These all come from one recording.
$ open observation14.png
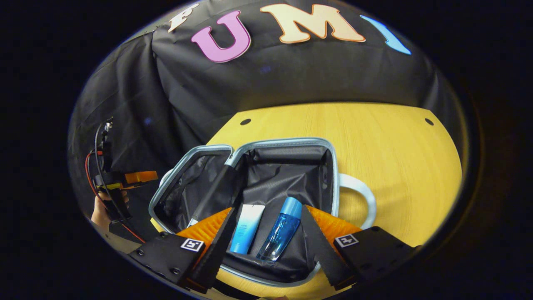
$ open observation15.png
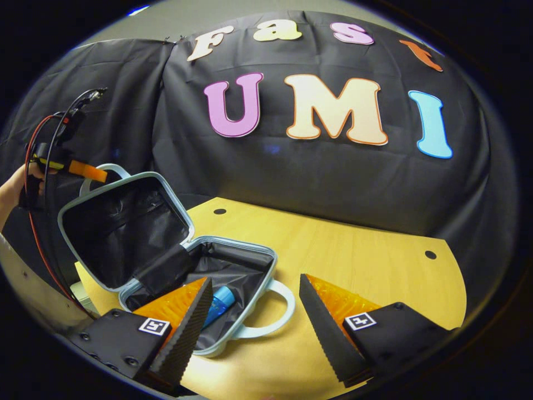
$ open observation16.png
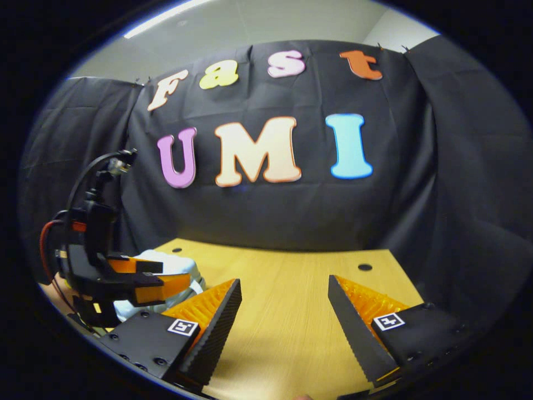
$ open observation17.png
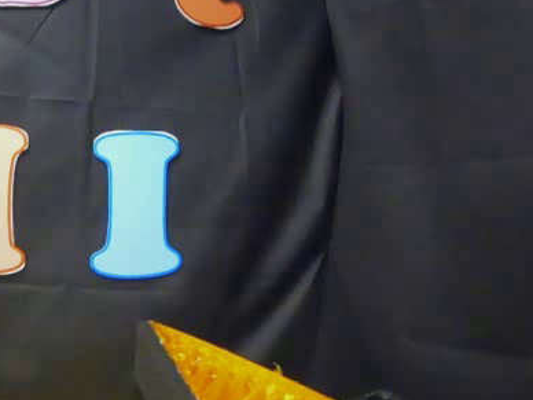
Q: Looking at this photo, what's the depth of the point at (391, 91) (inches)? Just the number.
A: 36.4
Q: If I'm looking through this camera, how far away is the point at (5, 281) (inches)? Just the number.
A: 25.7
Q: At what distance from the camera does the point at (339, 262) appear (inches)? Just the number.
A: 38.8
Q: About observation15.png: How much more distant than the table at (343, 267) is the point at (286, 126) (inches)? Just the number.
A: 7.1
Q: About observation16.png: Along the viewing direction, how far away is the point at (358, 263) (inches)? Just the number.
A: 22.5
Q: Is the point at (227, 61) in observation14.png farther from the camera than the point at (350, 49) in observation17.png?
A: No.
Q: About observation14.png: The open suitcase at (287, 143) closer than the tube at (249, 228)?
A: No.
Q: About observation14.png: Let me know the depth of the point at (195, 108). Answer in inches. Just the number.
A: 27.4
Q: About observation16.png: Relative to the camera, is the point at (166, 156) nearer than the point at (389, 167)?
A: No.
